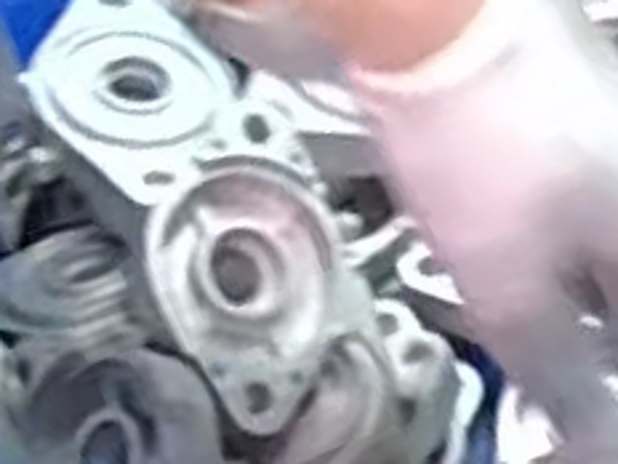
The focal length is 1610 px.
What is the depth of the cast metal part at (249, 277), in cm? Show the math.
Edge pixels: (159, 203), (305, 395)
Actual size ≈ 7.2 cm
Apparent size = √((305 − 159)² + (395 − 203)²) = 241 px
Distance from the camera = focal length × actual size / apparent size = 1610 × 7.2 / 241 = 48.1 cm
